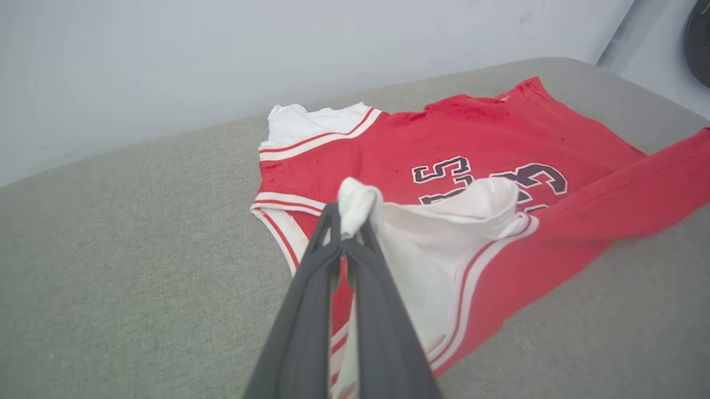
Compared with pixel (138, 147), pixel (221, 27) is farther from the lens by 9.5 cm.
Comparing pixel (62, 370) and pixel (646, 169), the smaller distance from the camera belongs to pixel (62, 370).
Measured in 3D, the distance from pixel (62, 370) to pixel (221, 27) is 50.2 cm.
